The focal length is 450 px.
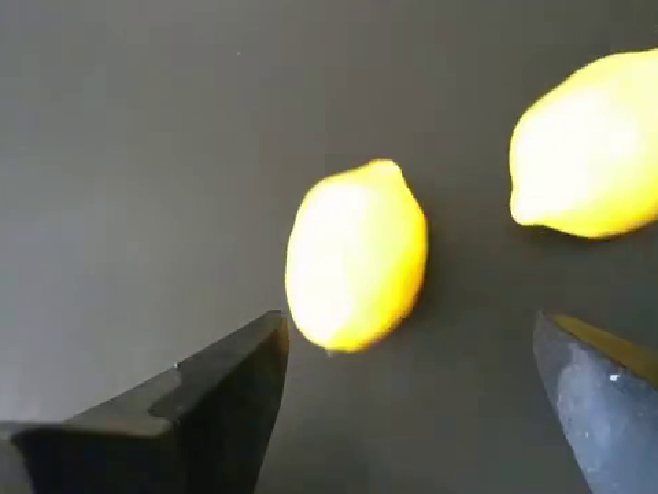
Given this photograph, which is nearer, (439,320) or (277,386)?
(277,386)

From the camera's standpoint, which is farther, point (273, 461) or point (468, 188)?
point (273, 461)

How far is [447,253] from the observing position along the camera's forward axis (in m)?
0.170

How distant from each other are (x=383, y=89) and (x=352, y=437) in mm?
147

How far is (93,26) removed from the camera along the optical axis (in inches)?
11.30

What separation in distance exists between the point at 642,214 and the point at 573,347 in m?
0.053

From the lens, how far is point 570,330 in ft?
0.289

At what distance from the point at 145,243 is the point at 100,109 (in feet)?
0.306

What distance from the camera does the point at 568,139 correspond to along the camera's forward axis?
0.378 feet

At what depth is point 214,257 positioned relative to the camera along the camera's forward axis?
0.733 feet

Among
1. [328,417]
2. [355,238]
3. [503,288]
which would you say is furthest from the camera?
[328,417]

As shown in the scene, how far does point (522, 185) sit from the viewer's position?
0.127m

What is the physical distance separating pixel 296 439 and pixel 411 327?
7.1 cm

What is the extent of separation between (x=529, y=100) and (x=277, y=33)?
0.415 ft

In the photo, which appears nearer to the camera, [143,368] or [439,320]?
[439,320]

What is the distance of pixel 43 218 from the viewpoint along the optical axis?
289 millimetres

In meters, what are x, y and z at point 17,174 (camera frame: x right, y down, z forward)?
(-0.201, -0.047, 0.307)

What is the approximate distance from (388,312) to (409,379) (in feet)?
0.214

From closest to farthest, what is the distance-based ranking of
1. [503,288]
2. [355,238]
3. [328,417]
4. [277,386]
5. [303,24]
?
1. [277,386]
2. [355,238]
3. [503,288]
4. [328,417]
5. [303,24]

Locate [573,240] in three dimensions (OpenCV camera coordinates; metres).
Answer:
(0.087, -0.002, 0.150)

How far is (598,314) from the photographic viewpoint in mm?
143

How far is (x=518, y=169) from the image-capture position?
0.129 metres

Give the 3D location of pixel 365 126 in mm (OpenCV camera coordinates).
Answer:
(16, -52, 193)
